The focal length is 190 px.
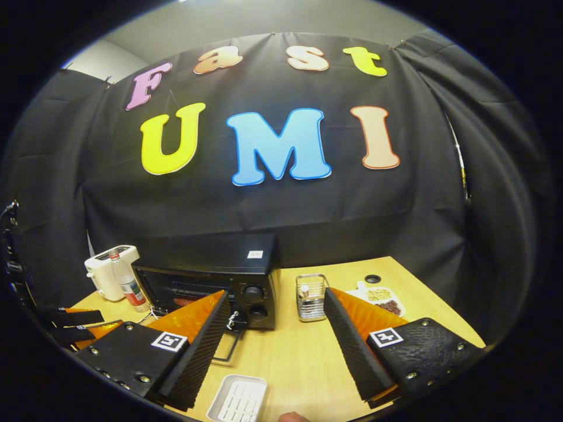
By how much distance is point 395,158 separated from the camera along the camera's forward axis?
609 millimetres

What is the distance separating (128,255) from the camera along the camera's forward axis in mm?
461

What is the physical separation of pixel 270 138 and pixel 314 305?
602 mm

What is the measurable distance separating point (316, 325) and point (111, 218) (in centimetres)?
89.7

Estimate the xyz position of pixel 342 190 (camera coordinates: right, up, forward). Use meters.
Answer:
(0.217, 0.084, 0.636)

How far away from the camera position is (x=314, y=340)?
0.292 m

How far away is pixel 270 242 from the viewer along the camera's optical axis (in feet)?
1.488

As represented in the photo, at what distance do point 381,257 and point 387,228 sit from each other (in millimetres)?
131

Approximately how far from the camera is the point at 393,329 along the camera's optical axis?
2.52 inches

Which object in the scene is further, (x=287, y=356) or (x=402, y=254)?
(x=402, y=254)

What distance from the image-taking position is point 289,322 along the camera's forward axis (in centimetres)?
36.4

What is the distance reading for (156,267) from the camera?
0.325 metres

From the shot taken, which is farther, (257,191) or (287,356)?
(257,191)

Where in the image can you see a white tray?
(238,400)

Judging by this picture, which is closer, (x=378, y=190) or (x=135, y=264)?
(x=135, y=264)

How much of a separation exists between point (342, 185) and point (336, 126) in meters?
0.254

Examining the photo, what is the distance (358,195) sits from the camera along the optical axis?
24.97 inches

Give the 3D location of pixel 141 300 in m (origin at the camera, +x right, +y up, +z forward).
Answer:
(-0.391, -0.285, 0.360)
